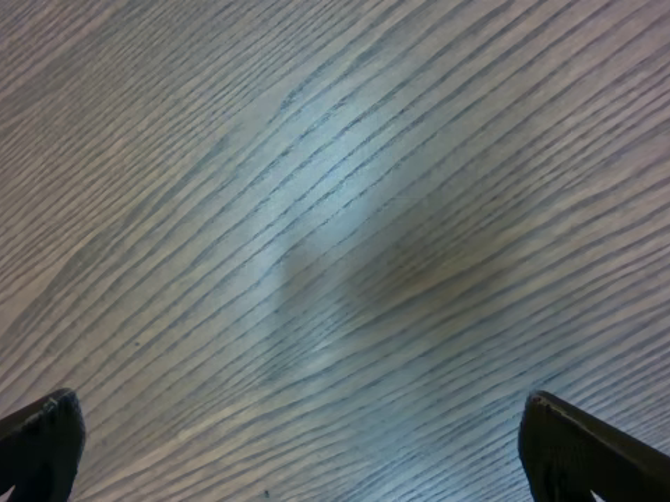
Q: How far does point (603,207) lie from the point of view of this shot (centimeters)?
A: 21.8 cm
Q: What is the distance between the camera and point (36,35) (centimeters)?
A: 23.3 cm
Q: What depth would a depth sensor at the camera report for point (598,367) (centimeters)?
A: 22.6 cm
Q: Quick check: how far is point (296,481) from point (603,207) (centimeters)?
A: 20.8 cm
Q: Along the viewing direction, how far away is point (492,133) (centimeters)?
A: 21.8 cm
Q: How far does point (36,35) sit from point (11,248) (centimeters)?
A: 12.1 cm
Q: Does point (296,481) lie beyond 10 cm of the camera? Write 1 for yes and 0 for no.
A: 1
